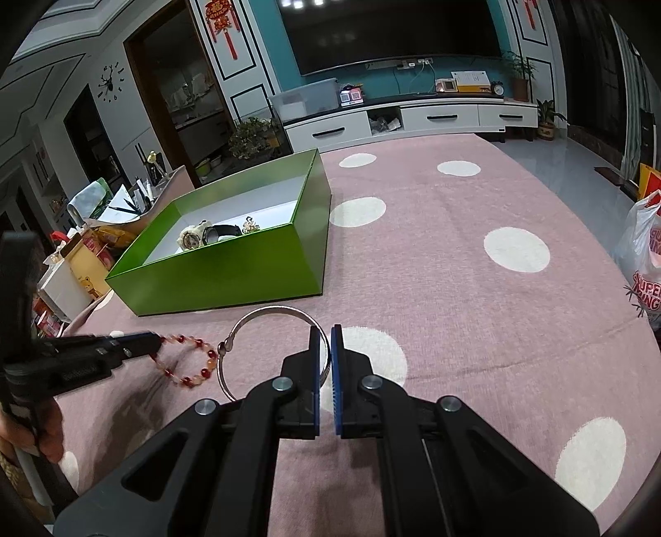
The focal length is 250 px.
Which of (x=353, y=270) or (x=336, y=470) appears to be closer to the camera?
(x=336, y=470)

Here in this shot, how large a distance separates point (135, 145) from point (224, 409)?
10.541 ft

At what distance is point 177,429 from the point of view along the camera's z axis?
0.172ft

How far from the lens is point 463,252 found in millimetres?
210

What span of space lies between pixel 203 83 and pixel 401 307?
14.569 feet

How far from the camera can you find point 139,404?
17.1 centimetres

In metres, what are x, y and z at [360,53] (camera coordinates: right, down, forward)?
(0.248, -1.613, 1.392)

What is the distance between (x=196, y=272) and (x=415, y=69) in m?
2.142

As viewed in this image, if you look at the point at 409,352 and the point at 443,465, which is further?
the point at 409,352

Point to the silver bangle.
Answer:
(248, 343)

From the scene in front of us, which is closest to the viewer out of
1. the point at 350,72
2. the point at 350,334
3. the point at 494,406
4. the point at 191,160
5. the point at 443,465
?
the point at 443,465

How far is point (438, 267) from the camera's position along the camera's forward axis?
206 mm

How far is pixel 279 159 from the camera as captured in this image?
1.101 ft

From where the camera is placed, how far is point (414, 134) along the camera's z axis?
156.7 centimetres

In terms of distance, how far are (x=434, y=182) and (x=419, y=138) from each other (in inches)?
8.67

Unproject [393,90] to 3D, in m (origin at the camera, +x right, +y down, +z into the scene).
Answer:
(0.526, -1.410, 1.606)

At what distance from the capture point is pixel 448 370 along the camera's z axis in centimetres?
14.0

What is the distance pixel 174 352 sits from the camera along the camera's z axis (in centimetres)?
21.3
